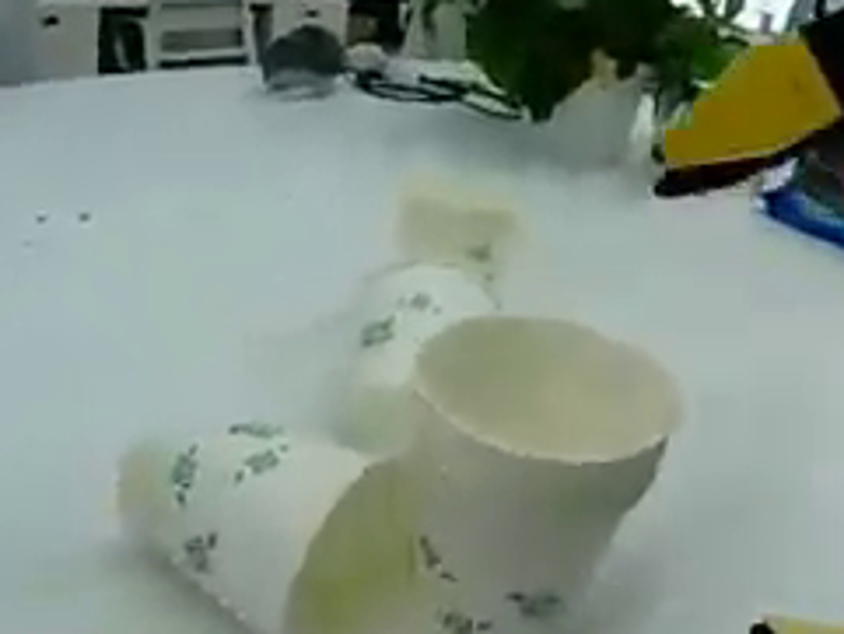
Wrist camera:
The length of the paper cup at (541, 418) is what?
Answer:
approximately 0.102 m
